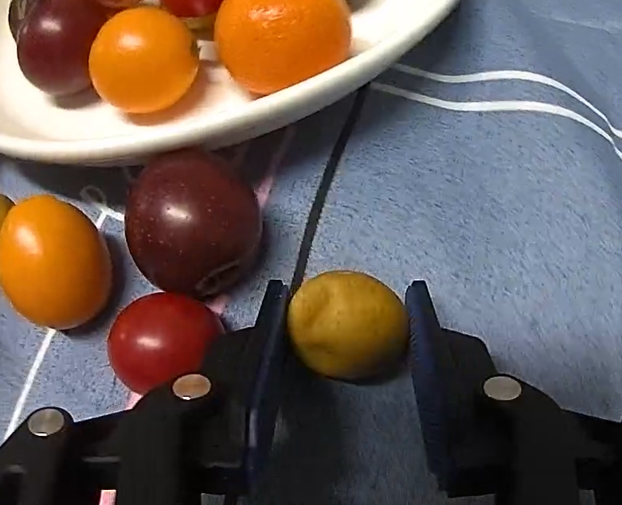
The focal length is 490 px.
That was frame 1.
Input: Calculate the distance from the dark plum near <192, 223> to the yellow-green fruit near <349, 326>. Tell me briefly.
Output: Roughly 4.5cm.
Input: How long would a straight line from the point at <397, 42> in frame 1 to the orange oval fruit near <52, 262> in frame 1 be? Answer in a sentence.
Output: They're about 11.4cm apart.
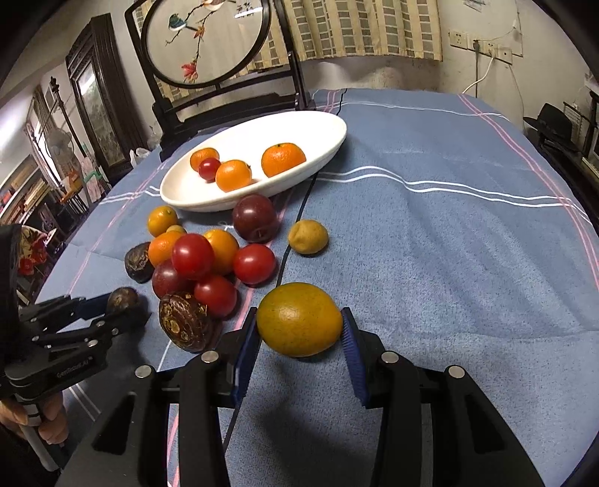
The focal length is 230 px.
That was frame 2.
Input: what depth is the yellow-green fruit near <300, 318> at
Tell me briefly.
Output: About 9.9cm from the camera.
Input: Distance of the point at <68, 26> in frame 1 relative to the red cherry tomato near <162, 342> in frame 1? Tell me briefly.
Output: Roughly 12.1cm in a straight line.
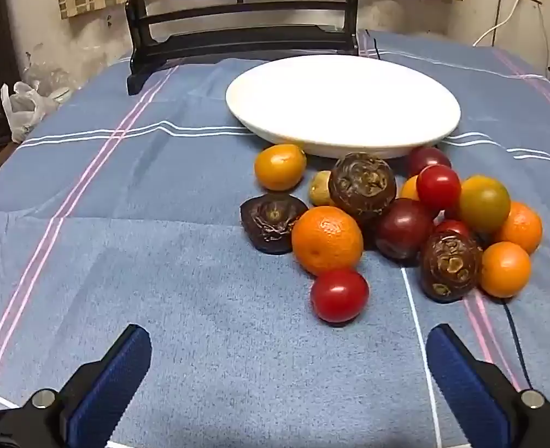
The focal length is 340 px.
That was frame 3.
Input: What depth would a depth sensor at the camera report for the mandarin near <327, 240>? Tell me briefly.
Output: Close to 18.8cm.
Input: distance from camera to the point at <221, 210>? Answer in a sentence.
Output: It's 25.8cm away.
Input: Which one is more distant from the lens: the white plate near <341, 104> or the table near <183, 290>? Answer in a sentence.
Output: The white plate is further.
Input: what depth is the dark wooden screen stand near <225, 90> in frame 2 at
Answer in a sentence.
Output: Its depth is about 36.9cm.
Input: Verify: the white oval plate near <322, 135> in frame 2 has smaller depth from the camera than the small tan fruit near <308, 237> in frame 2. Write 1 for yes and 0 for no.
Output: 0
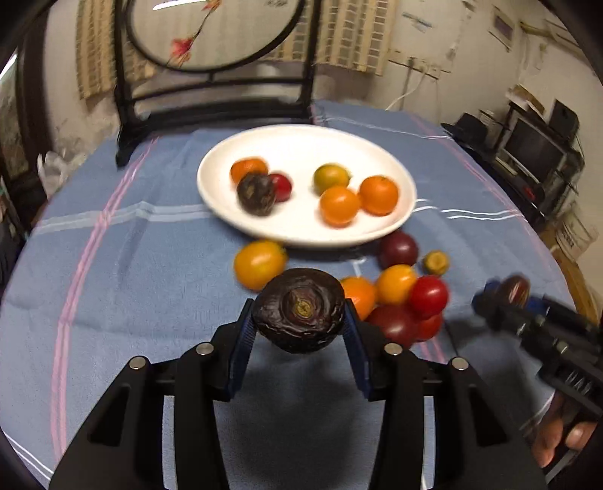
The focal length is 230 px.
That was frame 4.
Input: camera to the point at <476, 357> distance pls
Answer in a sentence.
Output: It's about 14.9cm away.
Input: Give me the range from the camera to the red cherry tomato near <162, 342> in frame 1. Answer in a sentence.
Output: It's roughly 11.3cm from the lens.
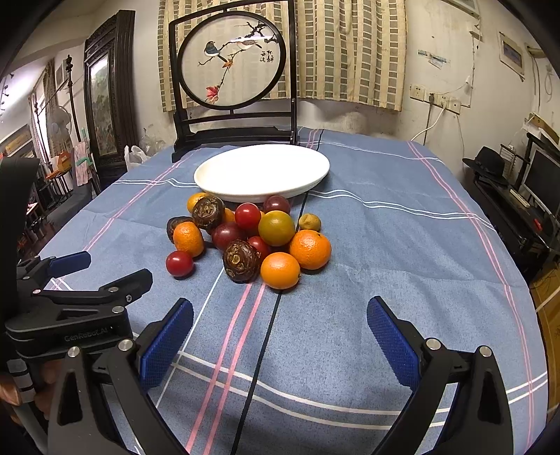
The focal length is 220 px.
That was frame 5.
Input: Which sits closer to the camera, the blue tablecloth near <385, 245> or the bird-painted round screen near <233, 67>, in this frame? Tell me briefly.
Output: Should be the blue tablecloth.
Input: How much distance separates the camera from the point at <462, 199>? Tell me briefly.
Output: About 32.9cm.
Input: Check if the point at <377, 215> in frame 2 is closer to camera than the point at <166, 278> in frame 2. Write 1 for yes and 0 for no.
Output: 0
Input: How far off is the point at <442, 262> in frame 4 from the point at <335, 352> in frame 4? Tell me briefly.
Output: Just about 13.6cm.
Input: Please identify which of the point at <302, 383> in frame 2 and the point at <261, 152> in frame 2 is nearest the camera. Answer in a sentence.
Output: It looks like the point at <302, 383> in frame 2 is nearer.
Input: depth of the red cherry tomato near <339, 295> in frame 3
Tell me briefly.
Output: Around 17.3cm.
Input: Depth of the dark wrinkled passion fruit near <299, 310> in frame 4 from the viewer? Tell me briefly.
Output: Depth: 10.6cm.
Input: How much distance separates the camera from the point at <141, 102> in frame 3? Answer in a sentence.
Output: The depth is 41.7cm.
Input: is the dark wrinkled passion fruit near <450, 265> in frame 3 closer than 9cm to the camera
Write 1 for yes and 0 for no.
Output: 0
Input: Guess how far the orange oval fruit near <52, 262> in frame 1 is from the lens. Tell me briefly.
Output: Roughly 11.7cm.
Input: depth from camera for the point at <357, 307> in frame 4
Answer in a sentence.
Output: I'd say 14.3cm.
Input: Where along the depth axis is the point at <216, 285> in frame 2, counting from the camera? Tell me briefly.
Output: Around 14.1cm.
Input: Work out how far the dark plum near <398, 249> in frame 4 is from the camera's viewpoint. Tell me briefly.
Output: About 18.8cm.
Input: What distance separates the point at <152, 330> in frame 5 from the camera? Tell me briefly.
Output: About 7.4cm.
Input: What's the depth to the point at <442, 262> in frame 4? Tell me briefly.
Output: 19.6cm, roughly.
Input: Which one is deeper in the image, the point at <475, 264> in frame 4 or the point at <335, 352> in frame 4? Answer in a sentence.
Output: I think the point at <475, 264> in frame 4.
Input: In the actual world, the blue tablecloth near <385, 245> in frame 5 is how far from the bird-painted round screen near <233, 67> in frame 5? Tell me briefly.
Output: Straight line: 54.4cm.
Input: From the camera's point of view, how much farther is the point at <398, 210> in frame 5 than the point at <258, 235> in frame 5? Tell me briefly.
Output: 7.5cm farther.
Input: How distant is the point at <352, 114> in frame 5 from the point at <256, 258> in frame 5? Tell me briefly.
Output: Approximately 114.3cm.
